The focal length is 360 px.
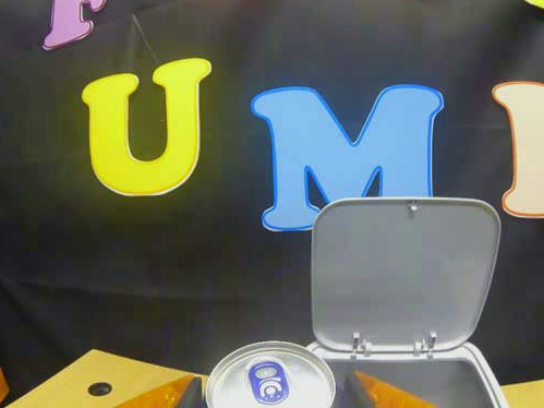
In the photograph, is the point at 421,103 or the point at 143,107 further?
the point at 143,107

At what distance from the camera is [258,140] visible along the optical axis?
62.4cm

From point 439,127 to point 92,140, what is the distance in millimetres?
675

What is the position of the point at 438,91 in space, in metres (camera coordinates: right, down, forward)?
(0.297, -0.238, 0.546)

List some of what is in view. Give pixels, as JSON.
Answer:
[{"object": "pop can", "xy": [272, 399]}]

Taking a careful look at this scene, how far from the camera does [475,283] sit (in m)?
0.315

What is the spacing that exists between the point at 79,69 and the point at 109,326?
681 mm

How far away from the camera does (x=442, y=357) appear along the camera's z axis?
0.316 metres

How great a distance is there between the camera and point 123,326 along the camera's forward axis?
721 millimetres

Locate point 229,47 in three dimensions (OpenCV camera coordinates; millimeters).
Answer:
(-82, -345, 607)

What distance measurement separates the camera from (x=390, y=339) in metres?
0.344

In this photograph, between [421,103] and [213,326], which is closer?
[421,103]

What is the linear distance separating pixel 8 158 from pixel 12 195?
108 mm

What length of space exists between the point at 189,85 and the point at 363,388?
632 millimetres

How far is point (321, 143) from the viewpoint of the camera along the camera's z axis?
0.603 m

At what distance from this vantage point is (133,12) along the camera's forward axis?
601 millimetres

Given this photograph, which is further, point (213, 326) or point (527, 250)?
point (213, 326)

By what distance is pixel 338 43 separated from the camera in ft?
1.879
